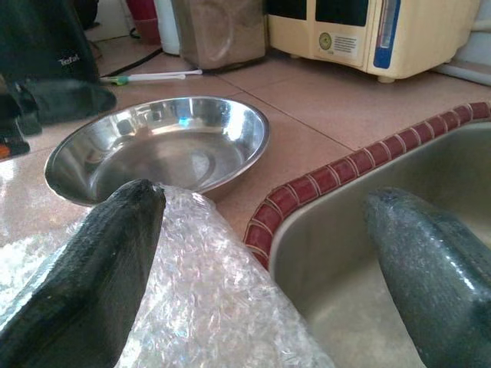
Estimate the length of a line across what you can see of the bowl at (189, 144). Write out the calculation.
Physical size: about 16.4 cm
Edge pixels: (46, 162), (268, 135)
Size in pixels = sqrt((268 - 46)^2 + (162 - 135)^2) = 224 px
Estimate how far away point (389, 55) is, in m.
0.305
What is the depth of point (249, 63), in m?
0.458
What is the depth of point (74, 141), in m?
0.252
